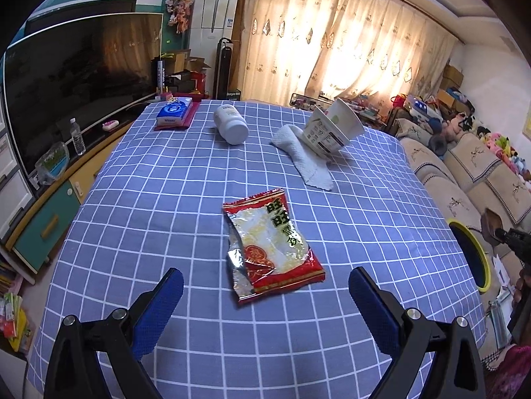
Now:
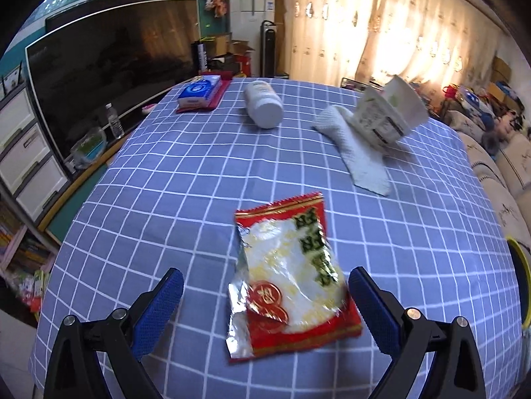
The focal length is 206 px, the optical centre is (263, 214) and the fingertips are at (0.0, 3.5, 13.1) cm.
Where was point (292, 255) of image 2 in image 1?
[267, 229]
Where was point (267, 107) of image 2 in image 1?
[236, 128]
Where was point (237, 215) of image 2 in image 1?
[224, 207]
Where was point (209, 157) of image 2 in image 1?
[193, 167]
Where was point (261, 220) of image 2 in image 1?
[243, 208]
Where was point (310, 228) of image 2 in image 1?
[278, 211]
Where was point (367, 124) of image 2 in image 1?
[314, 138]
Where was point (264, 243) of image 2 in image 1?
[247, 223]
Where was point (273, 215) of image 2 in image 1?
[251, 205]
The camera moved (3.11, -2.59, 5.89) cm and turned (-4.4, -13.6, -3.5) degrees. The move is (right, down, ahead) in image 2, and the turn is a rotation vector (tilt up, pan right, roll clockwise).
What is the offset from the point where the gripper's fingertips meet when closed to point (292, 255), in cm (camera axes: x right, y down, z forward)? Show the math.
In image 1: (267, 229)
Lens distortion: small
Corrected for the turn = (267, 229) rotated by (4.4, 13.6, 3.5) degrees = (317, 215)
Shift in y = 215 - 255 = -40 px
Pixels from centre = 215 - 214 = 1 px
Depth = (focal length * move down - pixels from centre * move ahead) / shift = (206 * (-2.59) - 1 * 5.89) / (-40) = (-533.54 - 5.89) / (-40) = -539.43 / (-40) = 13.5 cm
Right of the camera = (x - centre x) * depth / focal length = (292 - 263) * 13.5 / 206 = 1.9 cm
Down from the camera = (y - centre y) * depth / focal length = (255 - 214) * 13.5 / 206 = 2.7 cm
Offset = (right, down, depth) - fingertips = (1.9, 2.7, 13.5) - (0.0, 3.5, 13.1) = (1.9, -0.8, 0.4) cm
Between the fingers? maybe
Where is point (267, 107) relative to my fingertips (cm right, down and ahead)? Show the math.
In image 1: (236, 128)
Lens distortion: too large to triangulate
Depth by eye ≈ 22.1 cm
Right of the camera ≈ 0.5 cm
Down from the camera ≈ -12.7 cm
Offset = (right, down, depth) - fingertips = (0.5, -12.7, 22.1) - (0.0, 3.5, 13.1) = (0.5, -16.2, 9.0) cm
Between the fingers? no
